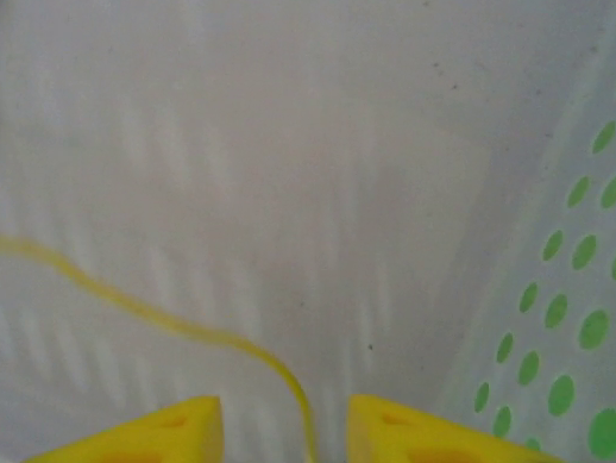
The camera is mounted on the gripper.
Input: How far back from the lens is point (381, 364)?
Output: 0.148 m
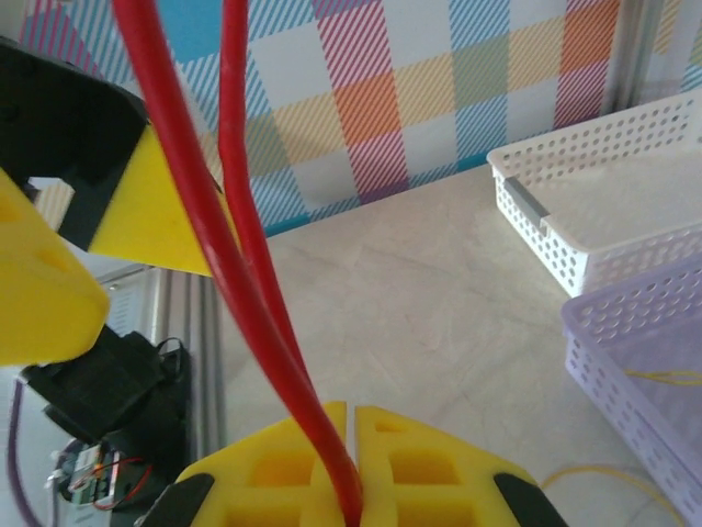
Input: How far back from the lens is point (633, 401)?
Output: 0.287 m
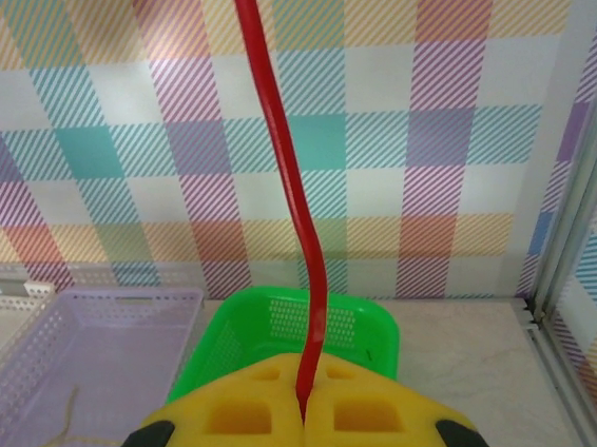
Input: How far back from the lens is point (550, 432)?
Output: 0.533 m
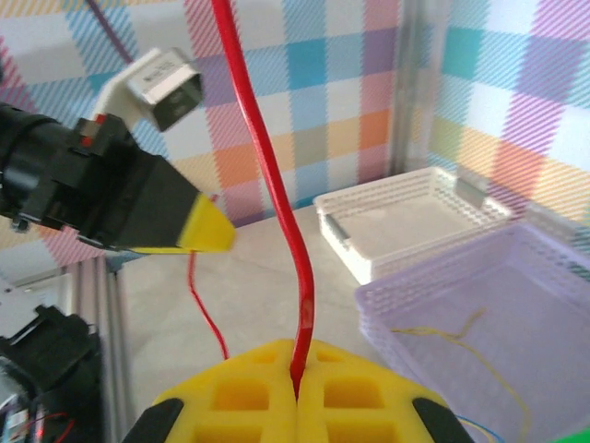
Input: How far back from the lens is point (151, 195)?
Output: 0.208 m
